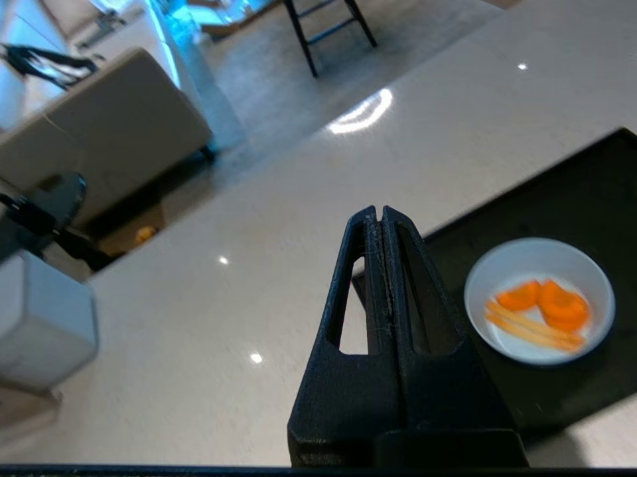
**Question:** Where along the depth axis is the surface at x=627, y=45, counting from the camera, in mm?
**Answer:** 574 millimeters

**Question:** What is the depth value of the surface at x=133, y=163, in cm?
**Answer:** 219.4 centimeters

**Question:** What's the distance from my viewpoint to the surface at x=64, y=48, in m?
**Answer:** 3.148 meters

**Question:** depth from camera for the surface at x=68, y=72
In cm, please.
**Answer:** 254.3 centimeters

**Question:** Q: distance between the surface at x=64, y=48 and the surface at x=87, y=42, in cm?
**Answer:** 15.3 centimeters

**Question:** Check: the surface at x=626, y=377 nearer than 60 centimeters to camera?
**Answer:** Yes

